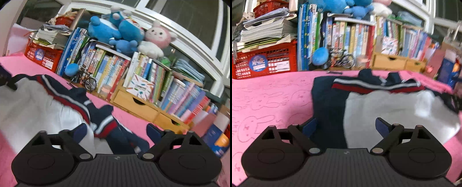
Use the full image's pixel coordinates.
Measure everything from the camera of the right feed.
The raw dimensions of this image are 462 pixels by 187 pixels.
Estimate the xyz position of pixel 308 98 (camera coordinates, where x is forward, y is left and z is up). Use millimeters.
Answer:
(263, 98, -12)

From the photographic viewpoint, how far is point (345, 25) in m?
0.410

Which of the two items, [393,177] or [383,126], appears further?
[383,126]

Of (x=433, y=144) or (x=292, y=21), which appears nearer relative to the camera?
(x=433, y=144)

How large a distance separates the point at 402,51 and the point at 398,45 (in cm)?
4.6

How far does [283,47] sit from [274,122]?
29.0 centimetres

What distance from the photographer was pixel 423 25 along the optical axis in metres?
0.646

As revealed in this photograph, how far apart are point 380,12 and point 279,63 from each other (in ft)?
1.788

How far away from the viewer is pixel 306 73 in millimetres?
394

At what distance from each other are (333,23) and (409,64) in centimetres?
50.0

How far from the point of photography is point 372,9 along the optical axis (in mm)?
392

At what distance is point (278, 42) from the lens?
260 millimetres

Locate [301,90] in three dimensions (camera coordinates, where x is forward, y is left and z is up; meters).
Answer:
(0.289, 0.131, 0.008)

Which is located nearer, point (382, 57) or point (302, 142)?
point (302, 142)

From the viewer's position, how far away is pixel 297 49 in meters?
0.363

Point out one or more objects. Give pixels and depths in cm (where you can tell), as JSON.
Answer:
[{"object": "model bicycle", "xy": [342, 59], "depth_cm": 47.0}, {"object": "pink towel", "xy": [268, 98], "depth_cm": 23.9}, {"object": "bookshelf", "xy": [347, 39], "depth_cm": 46.0}, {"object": "red crate", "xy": [265, 63], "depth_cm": 33.2}, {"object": "wooden drawers", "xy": [390, 62], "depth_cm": 53.0}, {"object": "folded garment", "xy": [332, 100]}]

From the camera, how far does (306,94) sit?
0.908ft

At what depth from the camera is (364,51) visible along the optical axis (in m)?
0.503
